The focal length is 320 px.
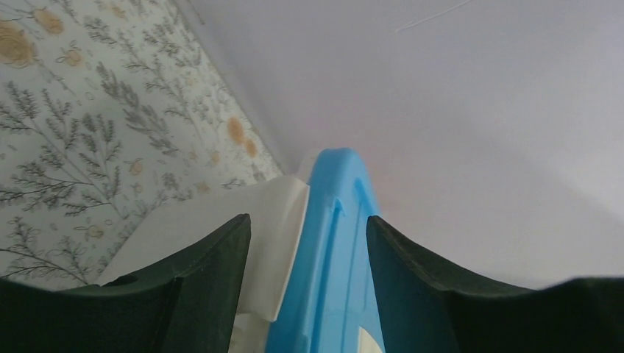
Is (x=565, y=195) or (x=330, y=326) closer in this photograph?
(x=330, y=326)

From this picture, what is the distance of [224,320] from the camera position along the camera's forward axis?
4.18 inches

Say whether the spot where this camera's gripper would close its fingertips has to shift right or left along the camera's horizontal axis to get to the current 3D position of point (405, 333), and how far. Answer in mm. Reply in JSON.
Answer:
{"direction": "right", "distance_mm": 29}

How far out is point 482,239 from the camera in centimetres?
67.4

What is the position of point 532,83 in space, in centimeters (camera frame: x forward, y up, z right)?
(39.7, 12.3, 27.8)

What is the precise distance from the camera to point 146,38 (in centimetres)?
32.2

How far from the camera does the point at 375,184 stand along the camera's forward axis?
0.59 meters

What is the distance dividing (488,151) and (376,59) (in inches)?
9.34

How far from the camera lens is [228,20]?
15.65 inches

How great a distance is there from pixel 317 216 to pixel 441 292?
108 millimetres

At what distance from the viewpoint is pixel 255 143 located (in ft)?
1.62

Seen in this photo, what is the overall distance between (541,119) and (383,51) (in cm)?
24.4

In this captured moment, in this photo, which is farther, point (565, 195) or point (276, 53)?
point (565, 195)

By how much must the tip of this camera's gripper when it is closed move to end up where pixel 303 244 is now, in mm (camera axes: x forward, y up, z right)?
(10, -14, -3)

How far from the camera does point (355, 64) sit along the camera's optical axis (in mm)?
415

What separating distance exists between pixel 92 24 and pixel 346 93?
298 mm

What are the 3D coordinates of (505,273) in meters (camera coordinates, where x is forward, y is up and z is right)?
(0.776, -0.232, 0.475)

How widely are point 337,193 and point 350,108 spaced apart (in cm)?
30.6

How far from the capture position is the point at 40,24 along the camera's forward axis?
232mm

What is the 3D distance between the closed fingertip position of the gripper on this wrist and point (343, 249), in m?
0.05

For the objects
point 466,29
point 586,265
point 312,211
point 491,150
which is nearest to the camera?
point 312,211

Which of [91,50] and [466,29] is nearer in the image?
[91,50]

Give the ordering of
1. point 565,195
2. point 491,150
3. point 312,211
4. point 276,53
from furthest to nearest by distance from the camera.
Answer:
point 565,195
point 491,150
point 276,53
point 312,211

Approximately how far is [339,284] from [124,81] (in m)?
0.27

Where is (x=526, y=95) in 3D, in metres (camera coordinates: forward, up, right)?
(0.409, 0.111, 0.279)

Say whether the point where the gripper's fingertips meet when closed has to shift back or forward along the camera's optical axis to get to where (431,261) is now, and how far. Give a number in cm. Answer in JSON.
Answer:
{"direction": "back", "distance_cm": 6.0}

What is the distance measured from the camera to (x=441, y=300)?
6.6 cm
